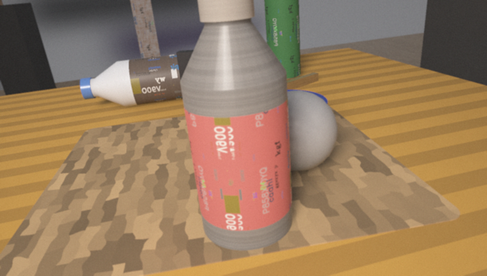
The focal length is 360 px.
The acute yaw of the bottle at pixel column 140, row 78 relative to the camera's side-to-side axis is 11°.
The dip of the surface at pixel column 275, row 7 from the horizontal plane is 90°.
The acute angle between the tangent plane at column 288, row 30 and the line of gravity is 0°.
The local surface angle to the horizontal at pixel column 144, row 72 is 57°.
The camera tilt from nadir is 67°.
